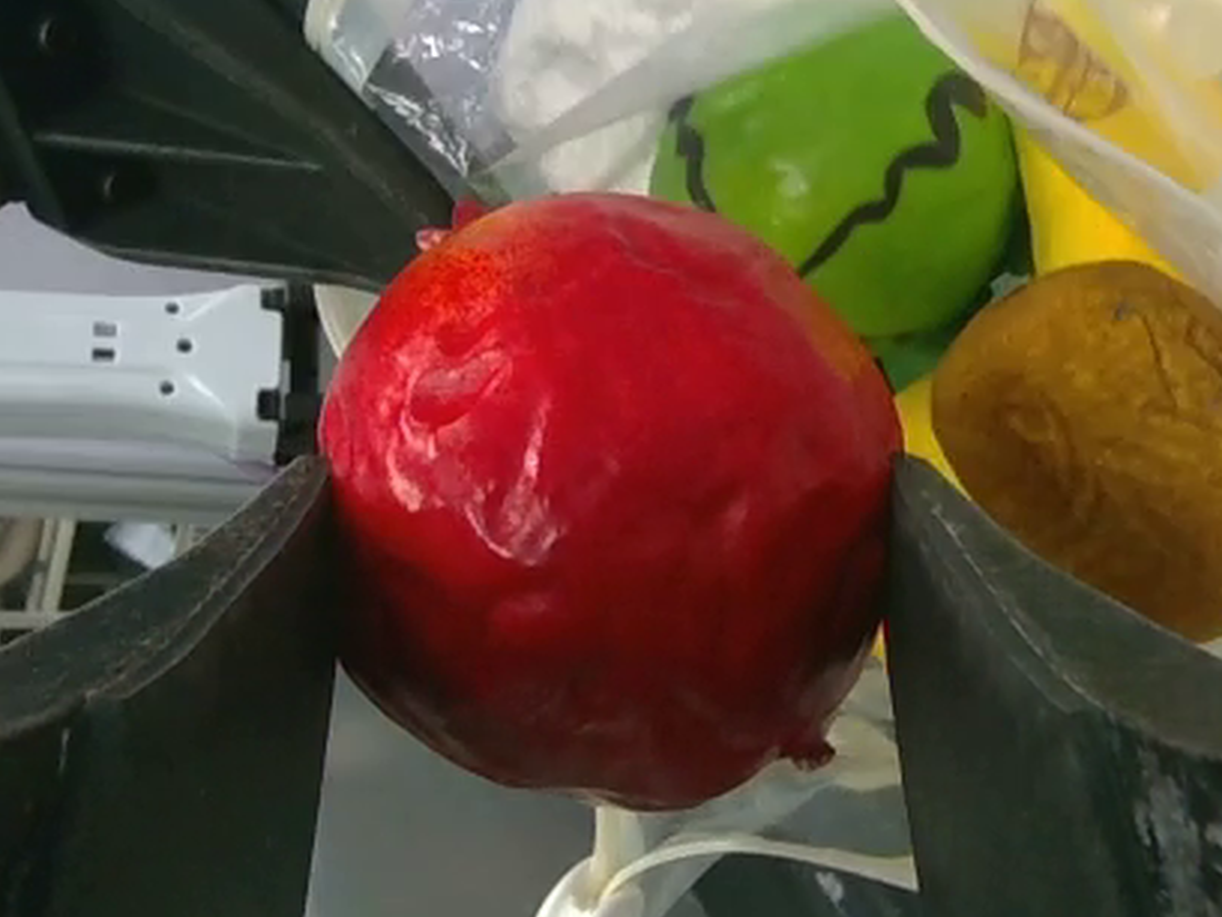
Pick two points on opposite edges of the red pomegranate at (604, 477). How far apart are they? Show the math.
True size ≈ 6.6 cm
Opposite edges: (571, 792), (634, 199)
Size in the image = √((634 − 571)² + (792 − 199)²) = 596 px
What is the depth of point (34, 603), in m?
2.50
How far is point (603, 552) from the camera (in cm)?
11.6
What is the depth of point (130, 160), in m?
0.20
